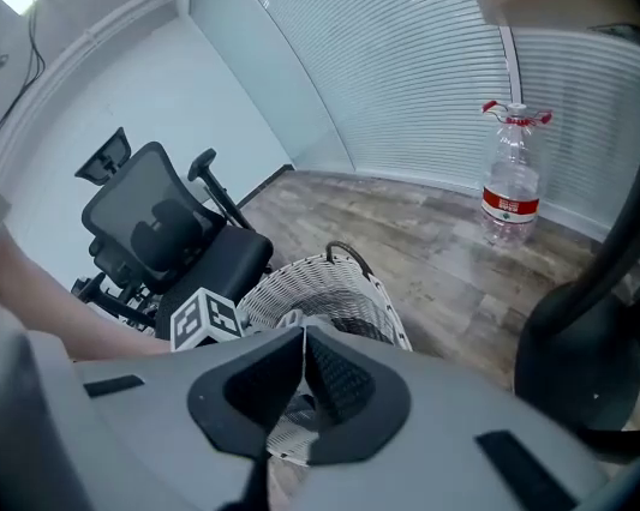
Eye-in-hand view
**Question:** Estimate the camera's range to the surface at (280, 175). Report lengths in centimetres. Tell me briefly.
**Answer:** The estimated depth of the surface at (280, 175) from the camera is 238.0 cm.

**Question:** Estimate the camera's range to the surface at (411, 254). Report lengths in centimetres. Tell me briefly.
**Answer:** The estimated depth of the surface at (411, 254) from the camera is 77.7 cm.

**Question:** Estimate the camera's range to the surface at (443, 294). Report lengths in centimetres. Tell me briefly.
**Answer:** The estimated depth of the surface at (443, 294) from the camera is 61.2 cm.

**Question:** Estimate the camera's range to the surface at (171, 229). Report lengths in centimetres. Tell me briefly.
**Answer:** The estimated depth of the surface at (171, 229) from the camera is 67.2 cm.

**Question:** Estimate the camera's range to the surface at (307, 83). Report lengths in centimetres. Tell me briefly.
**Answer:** The estimated depth of the surface at (307, 83) from the camera is 95.1 cm.

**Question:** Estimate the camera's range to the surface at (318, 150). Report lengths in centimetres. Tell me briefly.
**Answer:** The estimated depth of the surface at (318, 150) from the camera is 154.7 cm.

